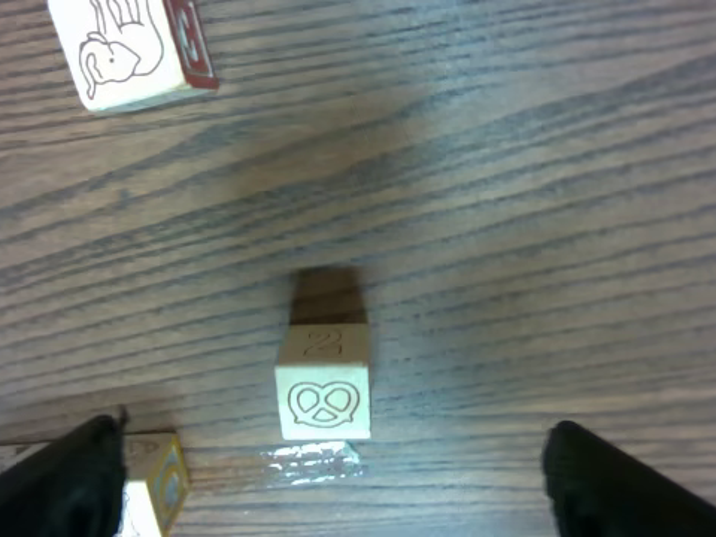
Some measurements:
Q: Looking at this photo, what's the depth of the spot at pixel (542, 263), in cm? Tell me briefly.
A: The spot at pixel (542, 263) has a depth from the camera of 17.2 cm.
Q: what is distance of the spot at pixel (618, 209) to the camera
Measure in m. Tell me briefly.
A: In this image, the depth of the spot at pixel (618, 209) is roughly 0.165 m.
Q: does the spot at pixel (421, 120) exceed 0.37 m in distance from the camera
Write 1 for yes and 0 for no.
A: 0
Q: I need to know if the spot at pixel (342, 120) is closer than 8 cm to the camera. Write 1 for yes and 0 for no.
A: 0
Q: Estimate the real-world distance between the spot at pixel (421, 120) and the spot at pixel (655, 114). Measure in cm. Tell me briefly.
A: From the spot at pixel (421, 120) to the spot at pixel (655, 114) it is 7.5 cm.
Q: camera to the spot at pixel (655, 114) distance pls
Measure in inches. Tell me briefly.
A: The spot at pixel (655, 114) has a depth from the camera of 6.1 in.
